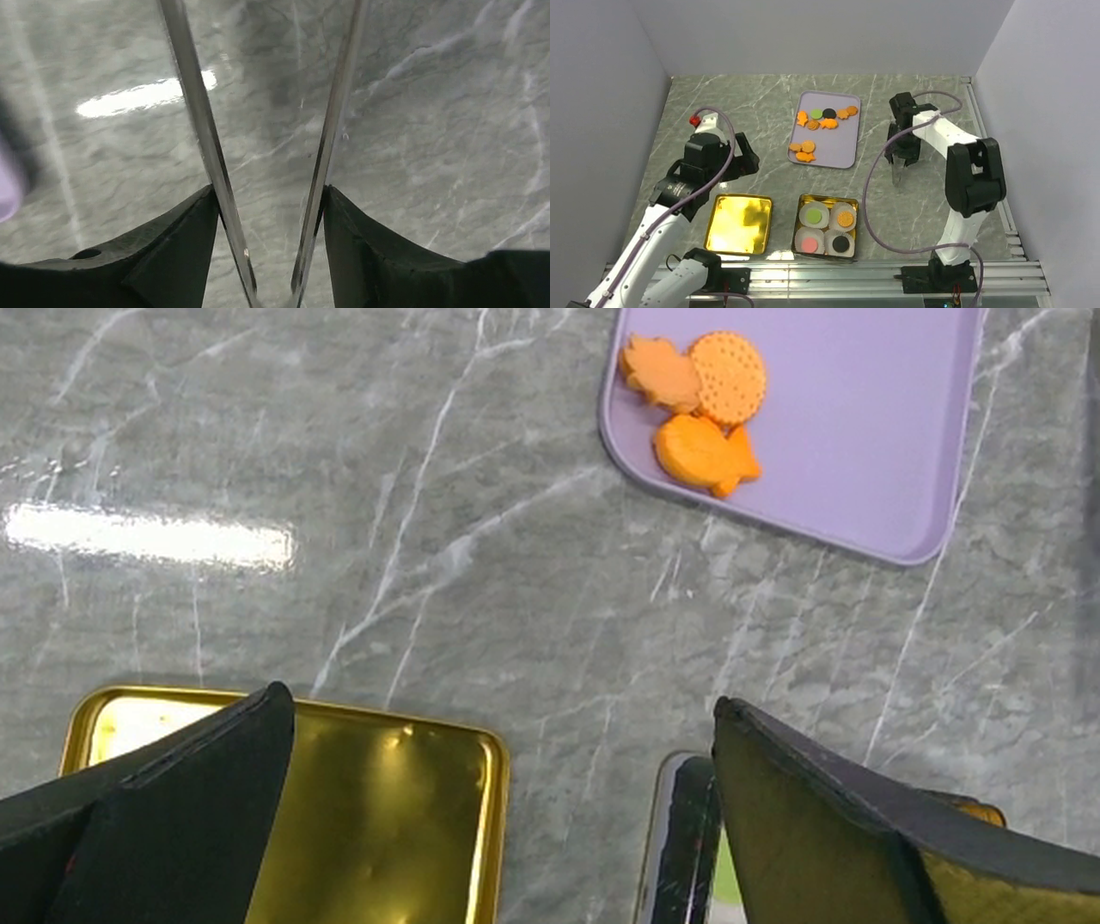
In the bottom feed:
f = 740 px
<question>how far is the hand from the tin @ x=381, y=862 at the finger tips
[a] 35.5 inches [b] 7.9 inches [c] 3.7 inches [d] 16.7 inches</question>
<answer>b</answer>
